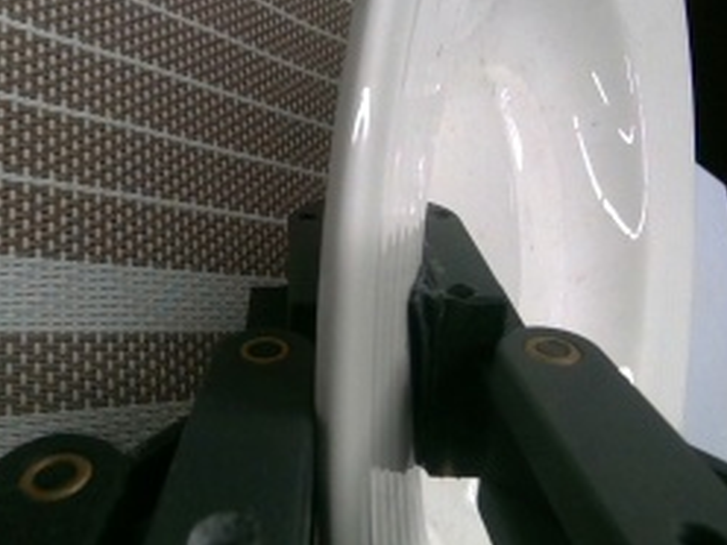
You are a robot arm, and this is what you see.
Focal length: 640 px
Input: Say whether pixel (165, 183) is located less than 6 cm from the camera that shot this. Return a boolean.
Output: false
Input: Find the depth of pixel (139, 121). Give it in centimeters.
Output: The depth is 11.3 cm.
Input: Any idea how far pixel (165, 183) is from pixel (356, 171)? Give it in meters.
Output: It comes to 0.058 m.
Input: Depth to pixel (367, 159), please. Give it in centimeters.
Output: The depth is 7.0 cm.
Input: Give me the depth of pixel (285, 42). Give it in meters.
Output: I'd estimate 0.150 m.
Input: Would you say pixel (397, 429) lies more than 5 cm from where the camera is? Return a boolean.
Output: true
